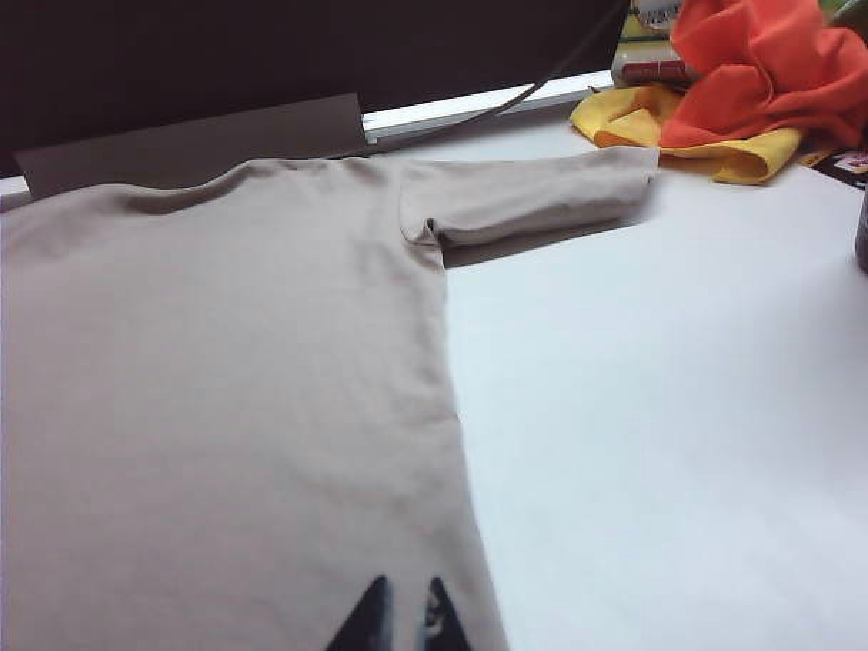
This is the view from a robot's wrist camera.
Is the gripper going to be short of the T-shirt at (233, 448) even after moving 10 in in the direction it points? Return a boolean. False
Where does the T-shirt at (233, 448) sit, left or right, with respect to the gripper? Left.
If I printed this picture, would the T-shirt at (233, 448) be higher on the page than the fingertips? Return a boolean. True.
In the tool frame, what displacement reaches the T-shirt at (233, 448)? Left 4.7 in, down 5.9 in, forward 8.0 in.
